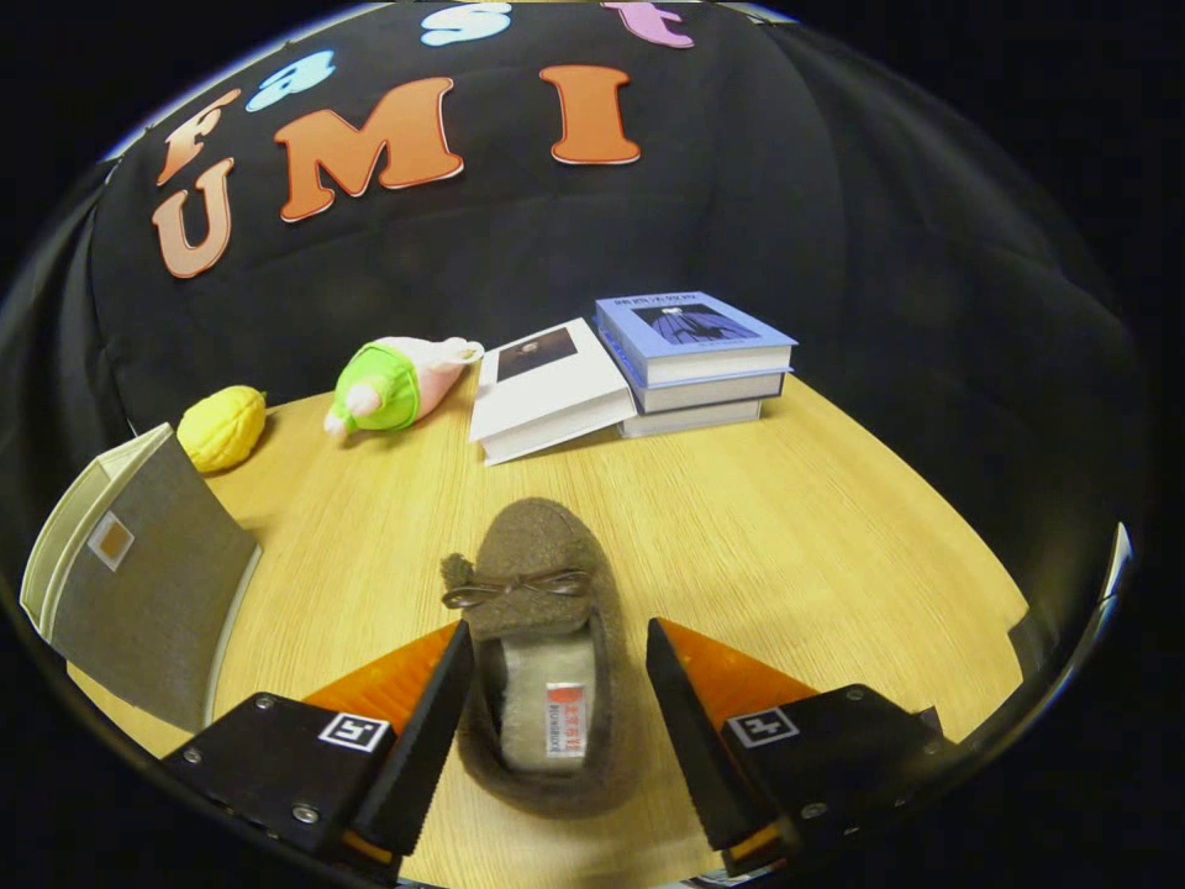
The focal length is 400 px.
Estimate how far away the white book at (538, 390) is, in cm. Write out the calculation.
Actual size ≈ 16.0 cm
Edge pixels: (473, 414), (615, 364)
Apparent size = √((615 - 473)² + (414 - 364)²) = 151 px
Depth = focal length × actual size / apparent size = 400 × 16.0 / 151 = 42.4 cm
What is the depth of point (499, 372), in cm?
49.8
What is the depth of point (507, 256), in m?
0.611
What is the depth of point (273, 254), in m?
0.526
